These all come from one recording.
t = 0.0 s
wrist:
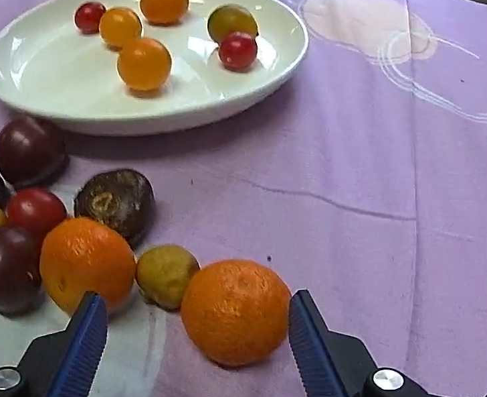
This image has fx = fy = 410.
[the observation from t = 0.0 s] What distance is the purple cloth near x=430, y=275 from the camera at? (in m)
0.201
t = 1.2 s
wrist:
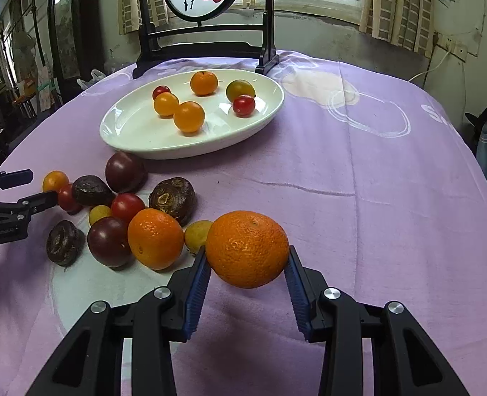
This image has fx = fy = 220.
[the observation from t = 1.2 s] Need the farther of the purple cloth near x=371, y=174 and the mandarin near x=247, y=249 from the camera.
purple cloth
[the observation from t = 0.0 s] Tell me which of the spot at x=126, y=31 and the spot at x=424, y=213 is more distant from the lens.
spot at x=126, y=31
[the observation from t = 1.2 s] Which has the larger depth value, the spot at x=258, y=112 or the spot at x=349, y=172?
spot at x=258, y=112
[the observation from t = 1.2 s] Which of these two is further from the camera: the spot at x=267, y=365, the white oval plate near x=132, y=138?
white oval plate near x=132, y=138
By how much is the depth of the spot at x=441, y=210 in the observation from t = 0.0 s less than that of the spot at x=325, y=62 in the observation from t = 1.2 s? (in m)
0.215
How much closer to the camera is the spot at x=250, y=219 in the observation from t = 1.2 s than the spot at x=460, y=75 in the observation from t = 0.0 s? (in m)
0.226
